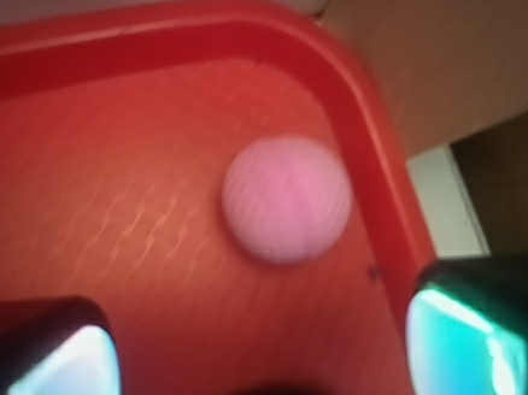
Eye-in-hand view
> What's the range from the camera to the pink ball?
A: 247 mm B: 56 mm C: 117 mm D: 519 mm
C
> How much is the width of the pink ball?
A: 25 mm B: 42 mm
B
